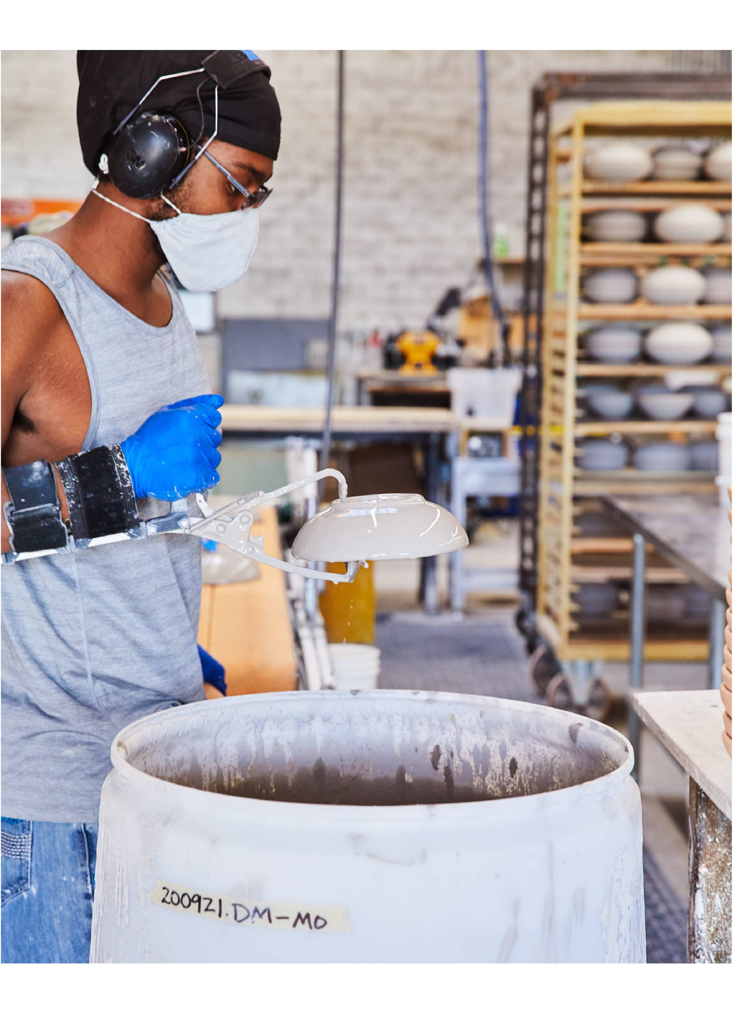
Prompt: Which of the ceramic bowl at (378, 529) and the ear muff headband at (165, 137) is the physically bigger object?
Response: The ear muff headband

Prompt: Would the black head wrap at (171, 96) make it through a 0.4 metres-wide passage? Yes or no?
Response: Yes

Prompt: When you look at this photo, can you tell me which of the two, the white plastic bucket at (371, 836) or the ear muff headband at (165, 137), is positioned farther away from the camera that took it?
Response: The ear muff headband

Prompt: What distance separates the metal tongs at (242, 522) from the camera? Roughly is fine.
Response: 1.8 metres

